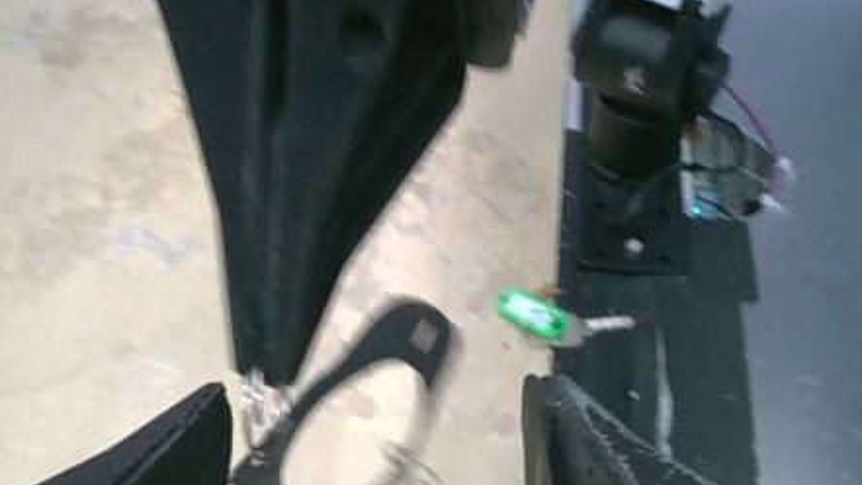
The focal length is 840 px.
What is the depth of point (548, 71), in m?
0.665
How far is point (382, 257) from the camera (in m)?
0.550
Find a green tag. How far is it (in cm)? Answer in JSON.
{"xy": [526, 311], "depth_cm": 51.9}
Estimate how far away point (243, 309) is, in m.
0.161
